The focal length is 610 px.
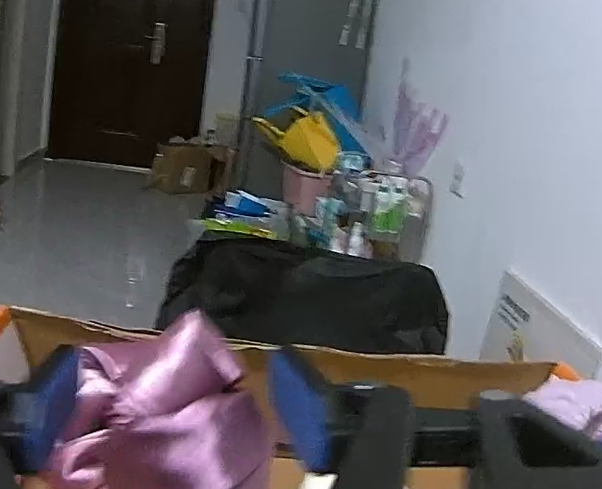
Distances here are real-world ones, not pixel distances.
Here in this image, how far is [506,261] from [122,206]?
2624 millimetres

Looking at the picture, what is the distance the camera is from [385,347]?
1.07 m

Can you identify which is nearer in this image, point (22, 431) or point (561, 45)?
point (22, 431)

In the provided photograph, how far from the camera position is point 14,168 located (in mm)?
3647

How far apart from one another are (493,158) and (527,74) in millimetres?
248

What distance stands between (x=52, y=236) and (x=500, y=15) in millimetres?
2267

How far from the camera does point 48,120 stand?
4327 mm

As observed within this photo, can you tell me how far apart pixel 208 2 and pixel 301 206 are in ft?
7.99

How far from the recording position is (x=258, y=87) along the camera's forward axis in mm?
2755

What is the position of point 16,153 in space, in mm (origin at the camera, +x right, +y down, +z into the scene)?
(-1885, -607, 3706)

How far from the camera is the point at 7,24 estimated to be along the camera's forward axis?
3229 mm

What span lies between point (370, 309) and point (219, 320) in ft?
0.89

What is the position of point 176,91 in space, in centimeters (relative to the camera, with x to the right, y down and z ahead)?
(-92.3, -116.0, 441.1)

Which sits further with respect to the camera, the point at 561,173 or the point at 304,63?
the point at 304,63

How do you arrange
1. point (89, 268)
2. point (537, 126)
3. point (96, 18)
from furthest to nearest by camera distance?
1. point (96, 18)
2. point (89, 268)
3. point (537, 126)

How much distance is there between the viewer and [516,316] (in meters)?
1.29

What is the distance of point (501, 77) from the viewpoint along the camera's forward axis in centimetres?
150.6

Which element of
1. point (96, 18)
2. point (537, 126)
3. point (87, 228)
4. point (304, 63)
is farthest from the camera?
point (96, 18)

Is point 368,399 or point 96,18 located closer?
point 368,399

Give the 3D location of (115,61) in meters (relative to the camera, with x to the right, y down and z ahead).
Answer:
(-1.365, -1.383, 4.258)

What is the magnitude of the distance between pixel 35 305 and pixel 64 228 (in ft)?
3.12

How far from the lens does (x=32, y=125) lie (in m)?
4.06

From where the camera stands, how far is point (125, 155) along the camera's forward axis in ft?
14.80
